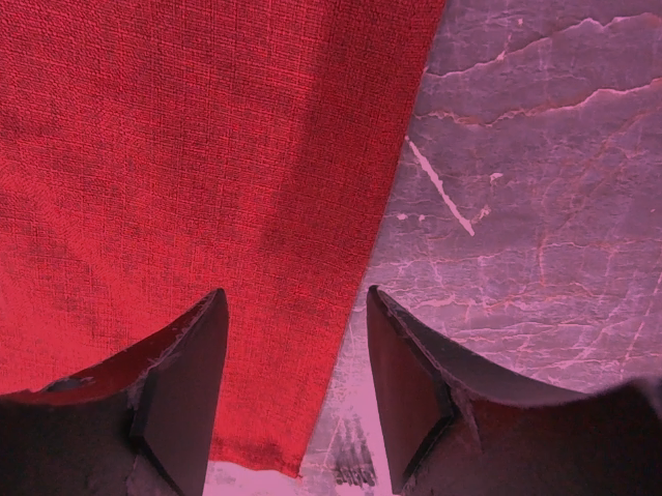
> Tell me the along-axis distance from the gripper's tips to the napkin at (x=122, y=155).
Close to 43mm.
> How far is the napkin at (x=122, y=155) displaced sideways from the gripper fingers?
For the napkin at (x=122, y=155): 61mm left.
